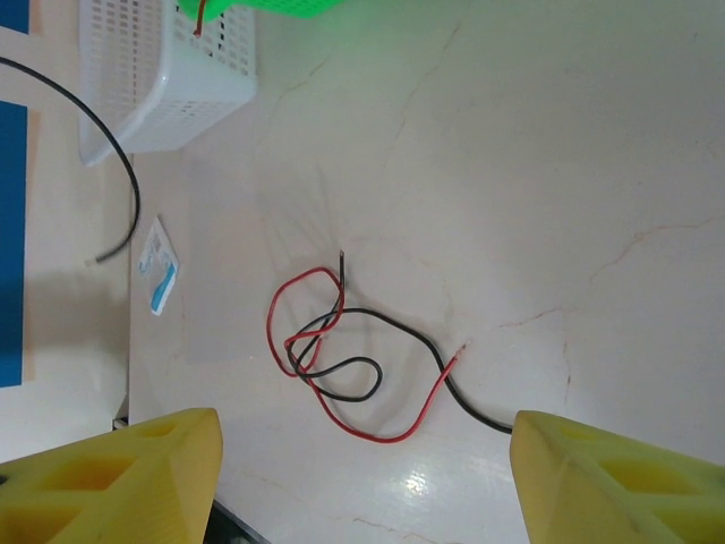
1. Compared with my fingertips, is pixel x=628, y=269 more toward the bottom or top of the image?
Pixel x=628, y=269 is closer to the top edge than the fingertips.
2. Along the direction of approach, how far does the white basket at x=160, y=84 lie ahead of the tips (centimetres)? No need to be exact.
Approx. 30 cm.
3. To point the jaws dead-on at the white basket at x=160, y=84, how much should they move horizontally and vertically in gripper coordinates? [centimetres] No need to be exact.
You'd move 16 cm to the left and 5 cm up.
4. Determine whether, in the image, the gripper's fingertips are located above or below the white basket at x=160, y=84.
The gripper's fingertips appear below the white basket at x=160, y=84 in the image.
